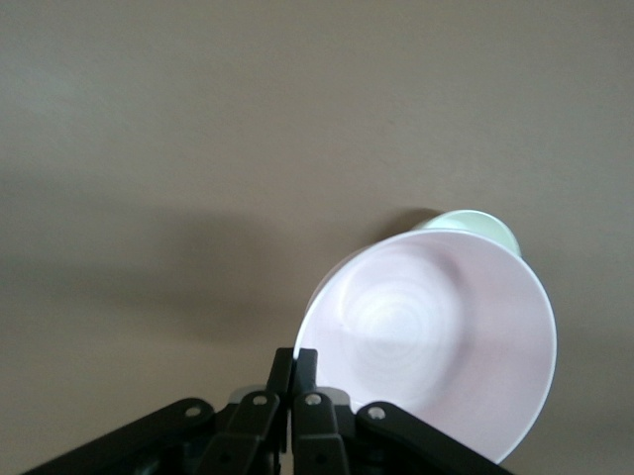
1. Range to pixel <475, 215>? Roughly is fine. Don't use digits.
Thirty-five centimetres
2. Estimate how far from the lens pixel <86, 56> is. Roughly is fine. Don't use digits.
Thirty-one centimetres
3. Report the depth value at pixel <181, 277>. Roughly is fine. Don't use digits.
Thirty-five centimetres
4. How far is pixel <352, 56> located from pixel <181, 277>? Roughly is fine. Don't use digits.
Twenty-five centimetres
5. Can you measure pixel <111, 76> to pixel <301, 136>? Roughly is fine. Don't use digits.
Seventeen centimetres
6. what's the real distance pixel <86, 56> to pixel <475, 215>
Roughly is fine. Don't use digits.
Thirty-six centimetres
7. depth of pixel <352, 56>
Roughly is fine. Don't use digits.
Thirty-four centimetres
